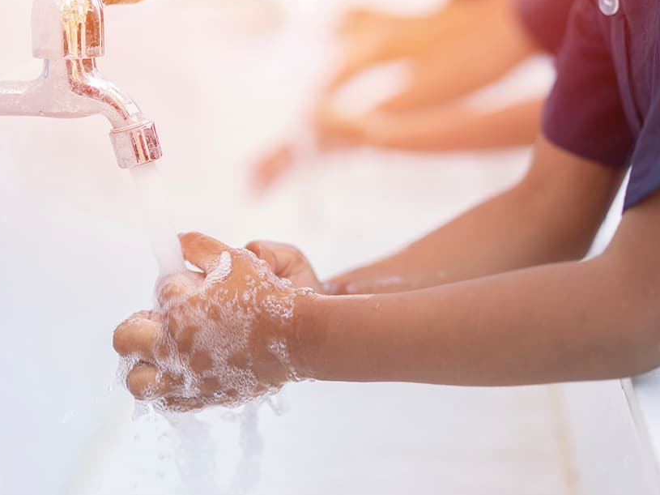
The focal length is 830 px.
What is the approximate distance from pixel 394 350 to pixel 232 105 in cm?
89

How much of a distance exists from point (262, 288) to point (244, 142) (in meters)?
0.89

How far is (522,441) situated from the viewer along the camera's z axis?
94 centimetres

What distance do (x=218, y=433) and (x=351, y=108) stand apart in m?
1.05

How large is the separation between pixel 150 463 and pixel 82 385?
111 mm

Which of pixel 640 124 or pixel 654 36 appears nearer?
pixel 654 36

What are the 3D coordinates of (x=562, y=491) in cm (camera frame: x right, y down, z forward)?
(24, 25, 85)

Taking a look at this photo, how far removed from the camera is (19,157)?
699mm

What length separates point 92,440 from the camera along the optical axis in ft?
2.92

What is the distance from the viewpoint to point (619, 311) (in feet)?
1.66

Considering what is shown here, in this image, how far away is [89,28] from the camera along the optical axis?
51 cm

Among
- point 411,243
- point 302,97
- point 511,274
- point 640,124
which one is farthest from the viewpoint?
point 302,97

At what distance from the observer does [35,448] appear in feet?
2.52

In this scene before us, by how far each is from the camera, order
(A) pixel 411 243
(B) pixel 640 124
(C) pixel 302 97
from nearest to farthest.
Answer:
(B) pixel 640 124 < (A) pixel 411 243 < (C) pixel 302 97

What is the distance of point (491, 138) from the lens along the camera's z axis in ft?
5.63

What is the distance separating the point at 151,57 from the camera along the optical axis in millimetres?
975

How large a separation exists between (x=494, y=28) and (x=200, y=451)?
4.29ft

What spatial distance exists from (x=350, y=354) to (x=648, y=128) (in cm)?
24

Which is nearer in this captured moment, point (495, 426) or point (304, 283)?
point (304, 283)

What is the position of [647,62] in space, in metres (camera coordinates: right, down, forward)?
(0.23, -0.14, 0.61)

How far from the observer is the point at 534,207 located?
85 centimetres

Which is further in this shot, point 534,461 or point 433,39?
point 433,39

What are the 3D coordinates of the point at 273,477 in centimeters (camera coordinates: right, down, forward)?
(-6, 24, 88)
